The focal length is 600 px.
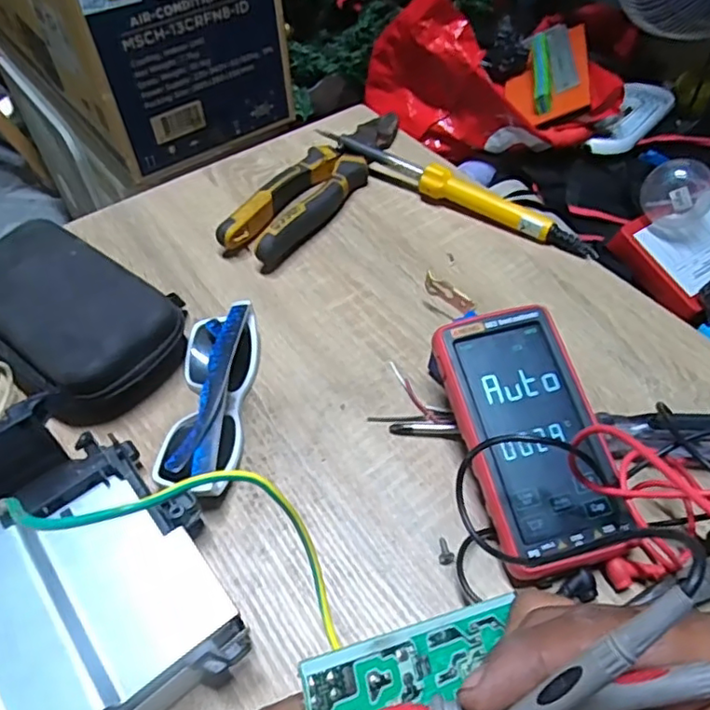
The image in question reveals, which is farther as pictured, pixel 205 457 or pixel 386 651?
pixel 205 457

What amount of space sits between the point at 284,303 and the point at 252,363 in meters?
0.063

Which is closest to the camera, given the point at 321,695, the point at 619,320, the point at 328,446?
the point at 321,695

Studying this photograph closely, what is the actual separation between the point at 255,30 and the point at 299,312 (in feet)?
1.770

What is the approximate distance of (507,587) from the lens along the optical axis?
325 mm

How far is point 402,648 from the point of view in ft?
0.756

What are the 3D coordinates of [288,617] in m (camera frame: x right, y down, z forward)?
(-0.035, 0.139, 0.319)

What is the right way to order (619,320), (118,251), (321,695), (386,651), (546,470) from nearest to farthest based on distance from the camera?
(321,695) → (386,651) → (546,470) → (619,320) → (118,251)

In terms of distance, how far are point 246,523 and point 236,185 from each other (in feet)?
1.086

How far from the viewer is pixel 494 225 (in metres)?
0.504

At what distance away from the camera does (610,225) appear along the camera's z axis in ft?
3.067

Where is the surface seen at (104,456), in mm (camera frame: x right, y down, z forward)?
(-135, 55, 326)

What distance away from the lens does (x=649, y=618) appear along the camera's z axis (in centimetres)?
16.3

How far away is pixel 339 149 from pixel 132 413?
0.985ft

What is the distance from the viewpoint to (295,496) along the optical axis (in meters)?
0.359

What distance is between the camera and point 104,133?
838 millimetres

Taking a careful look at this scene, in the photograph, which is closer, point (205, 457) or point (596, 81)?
point (205, 457)

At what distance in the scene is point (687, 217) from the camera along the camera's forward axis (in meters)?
0.865

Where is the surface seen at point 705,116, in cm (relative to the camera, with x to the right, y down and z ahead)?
(56.6, -38.6, 97.3)

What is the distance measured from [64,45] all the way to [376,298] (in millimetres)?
596

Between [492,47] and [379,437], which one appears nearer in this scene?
[379,437]

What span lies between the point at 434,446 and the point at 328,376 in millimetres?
87

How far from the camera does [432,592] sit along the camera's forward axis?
1.068ft
